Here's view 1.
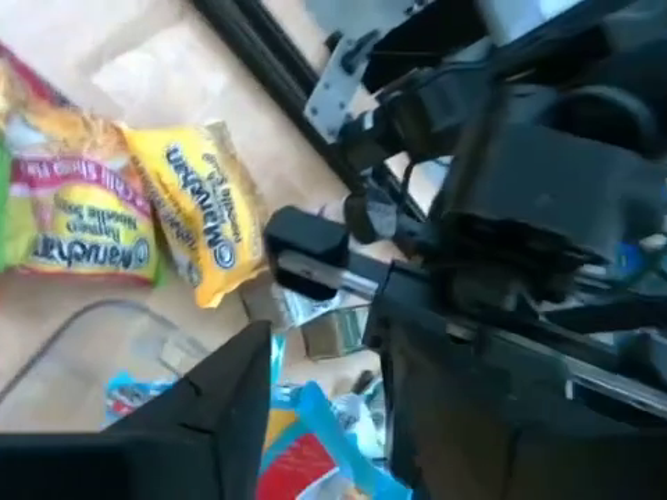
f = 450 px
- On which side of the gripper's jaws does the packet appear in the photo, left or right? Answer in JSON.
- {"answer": "left"}
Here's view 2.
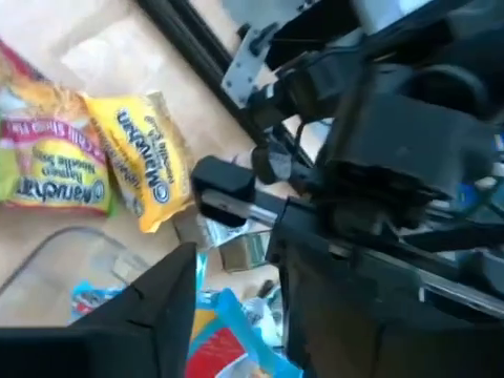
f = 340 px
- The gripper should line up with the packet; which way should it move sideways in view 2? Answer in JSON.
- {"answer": "left"}
